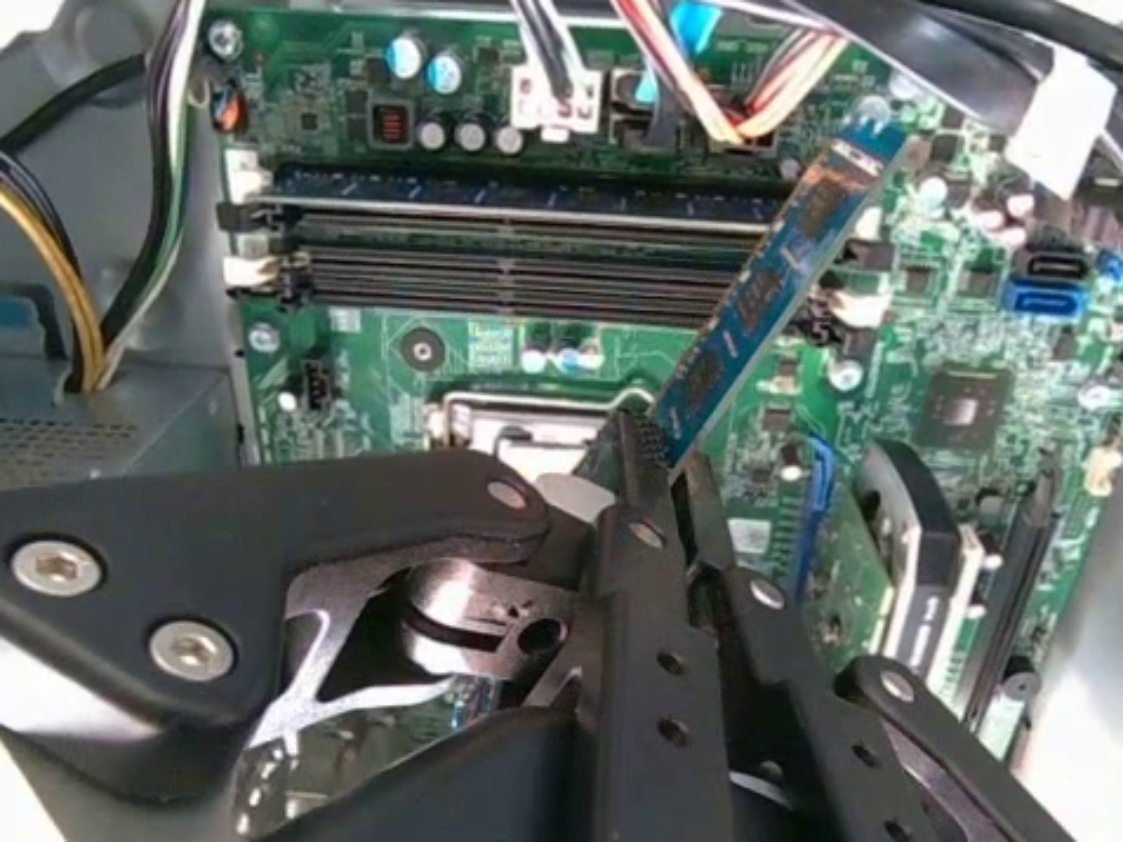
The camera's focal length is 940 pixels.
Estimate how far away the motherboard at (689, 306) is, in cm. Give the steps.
True size ≈ 24.7 cm
Edges: (218, 120), (1115, 475)
Size in the image = √((1115 - 218)² + (475 - 120)²) = 965 px
Depth = focal length × true size / size in the image = 940 × 24.7 / 965 = 24.1 cm
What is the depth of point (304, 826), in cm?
6.9
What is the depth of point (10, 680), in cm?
6.9
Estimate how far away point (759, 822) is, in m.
0.090
